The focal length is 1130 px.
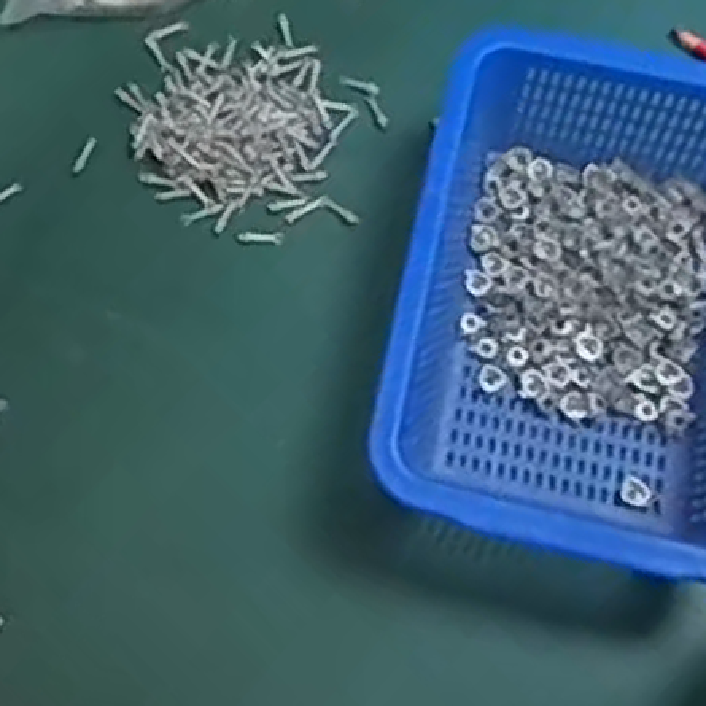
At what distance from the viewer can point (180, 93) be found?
2.158ft

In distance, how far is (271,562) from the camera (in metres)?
0.59

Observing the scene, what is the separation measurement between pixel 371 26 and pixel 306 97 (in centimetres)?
6.6

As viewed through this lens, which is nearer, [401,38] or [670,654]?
[670,654]

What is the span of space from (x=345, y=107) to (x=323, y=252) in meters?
0.10

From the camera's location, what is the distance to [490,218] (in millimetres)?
633

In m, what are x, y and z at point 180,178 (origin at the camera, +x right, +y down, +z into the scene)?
(-0.100, -0.100, 0.641)

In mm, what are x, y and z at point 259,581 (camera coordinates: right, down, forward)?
(-48, 115, 586)

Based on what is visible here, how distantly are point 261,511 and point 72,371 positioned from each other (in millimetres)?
128

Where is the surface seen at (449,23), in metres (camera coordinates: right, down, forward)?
(0.061, -0.209, 0.700)

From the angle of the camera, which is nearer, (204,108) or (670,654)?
(670,654)

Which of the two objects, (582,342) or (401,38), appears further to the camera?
(401,38)

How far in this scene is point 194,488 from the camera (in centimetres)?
59.5

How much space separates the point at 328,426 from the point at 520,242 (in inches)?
5.85

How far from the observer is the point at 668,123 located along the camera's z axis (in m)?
0.62

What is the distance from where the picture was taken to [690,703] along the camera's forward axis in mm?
573

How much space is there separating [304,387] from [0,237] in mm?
192

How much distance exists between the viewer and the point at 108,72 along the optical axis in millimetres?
661

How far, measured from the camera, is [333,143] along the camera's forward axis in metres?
0.66

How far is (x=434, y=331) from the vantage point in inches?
24.21

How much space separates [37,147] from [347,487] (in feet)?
0.87
